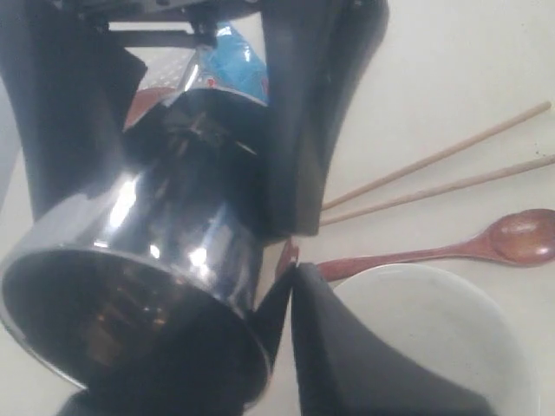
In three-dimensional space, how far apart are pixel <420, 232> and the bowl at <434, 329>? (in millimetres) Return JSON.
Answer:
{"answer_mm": 73}
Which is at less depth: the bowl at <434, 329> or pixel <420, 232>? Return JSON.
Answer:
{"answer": "bowl at <434, 329>"}
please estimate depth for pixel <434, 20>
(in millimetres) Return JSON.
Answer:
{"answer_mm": 404}
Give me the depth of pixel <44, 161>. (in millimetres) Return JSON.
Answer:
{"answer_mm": 109}
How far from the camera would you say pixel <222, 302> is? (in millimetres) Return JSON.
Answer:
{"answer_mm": 91}
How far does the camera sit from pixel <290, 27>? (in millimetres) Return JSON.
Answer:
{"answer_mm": 86}
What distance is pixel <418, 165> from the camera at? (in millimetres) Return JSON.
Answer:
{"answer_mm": 346}
